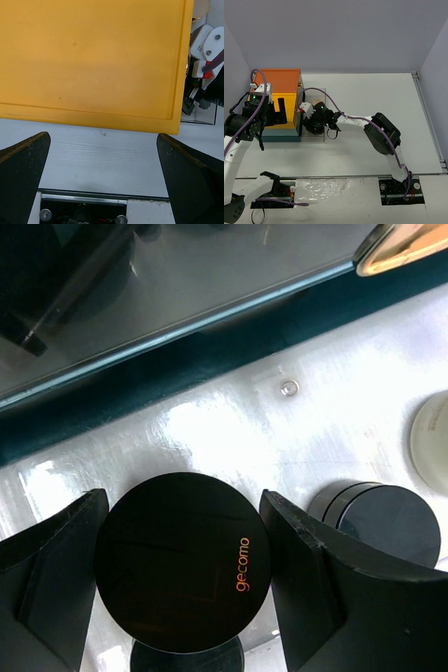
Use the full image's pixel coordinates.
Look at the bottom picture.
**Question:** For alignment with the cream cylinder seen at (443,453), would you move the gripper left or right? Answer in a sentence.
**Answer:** For alignment with the cream cylinder seen at (443,453), the direction of travel is right.

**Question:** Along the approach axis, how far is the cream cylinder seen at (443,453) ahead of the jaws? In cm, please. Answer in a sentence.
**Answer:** The along-axis distance from the fingertips to the cream cylinder seen at (443,453) works out to 2.2cm.

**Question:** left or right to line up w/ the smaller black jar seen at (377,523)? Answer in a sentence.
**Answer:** From the hand's current position, the smaller black jar seen at (377,523) is to the right.

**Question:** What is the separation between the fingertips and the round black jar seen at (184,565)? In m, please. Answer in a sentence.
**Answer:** The gap from the gripper tips to the round black jar seen at (184,565) is around 0.047m.

